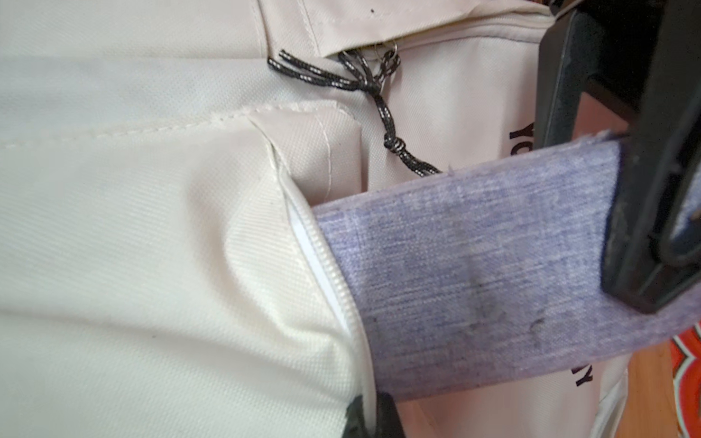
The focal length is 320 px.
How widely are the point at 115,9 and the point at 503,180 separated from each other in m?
0.157

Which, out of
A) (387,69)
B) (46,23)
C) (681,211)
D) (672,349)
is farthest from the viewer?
(672,349)

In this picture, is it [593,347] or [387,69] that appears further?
[387,69]

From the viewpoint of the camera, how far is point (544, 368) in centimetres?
10.8

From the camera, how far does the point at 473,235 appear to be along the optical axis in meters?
0.103

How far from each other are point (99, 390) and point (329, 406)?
6.7 cm

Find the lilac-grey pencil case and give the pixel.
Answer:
[469, 275]

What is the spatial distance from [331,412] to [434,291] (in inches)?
1.90

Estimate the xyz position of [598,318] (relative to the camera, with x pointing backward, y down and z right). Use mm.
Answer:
(-105, 33, 89)

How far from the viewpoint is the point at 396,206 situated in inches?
4.06

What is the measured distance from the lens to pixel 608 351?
10.8cm

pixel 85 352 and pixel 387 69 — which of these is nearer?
pixel 85 352

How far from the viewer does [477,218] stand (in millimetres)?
102

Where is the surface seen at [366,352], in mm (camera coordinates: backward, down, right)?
(-97, 39, 5)

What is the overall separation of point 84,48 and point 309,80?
8.5cm

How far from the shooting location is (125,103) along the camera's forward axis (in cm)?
12.0

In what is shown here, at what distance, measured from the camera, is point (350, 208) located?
0.104m

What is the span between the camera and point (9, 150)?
0.113 metres
